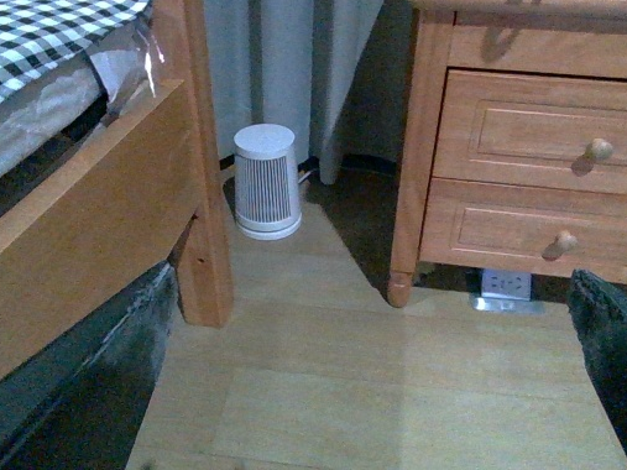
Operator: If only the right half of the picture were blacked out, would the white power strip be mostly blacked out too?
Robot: yes
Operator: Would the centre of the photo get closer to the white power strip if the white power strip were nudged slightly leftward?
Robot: yes
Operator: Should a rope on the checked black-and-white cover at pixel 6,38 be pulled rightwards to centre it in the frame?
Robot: yes
